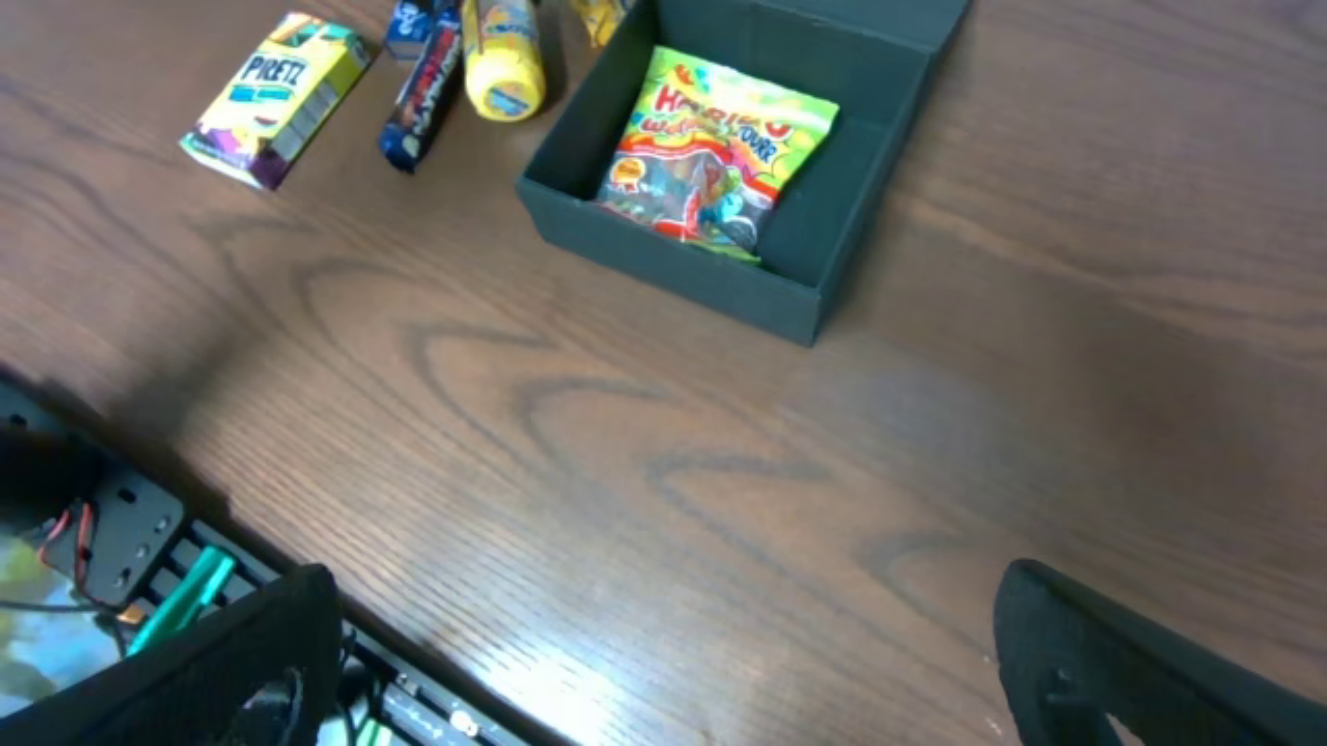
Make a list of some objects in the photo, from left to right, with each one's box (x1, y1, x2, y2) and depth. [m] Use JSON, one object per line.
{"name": "yellow juice box", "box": [180, 12, 369, 189], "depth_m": 0.512}
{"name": "dark blue candy bar", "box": [379, 2, 462, 174], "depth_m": 0.498}
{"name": "yellow bottle", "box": [462, 0, 545, 122], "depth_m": 0.484}
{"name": "dark green box", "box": [516, 0, 966, 344], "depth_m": 0.425}
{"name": "colorful candy bag", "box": [595, 46, 838, 263], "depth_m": 0.454}

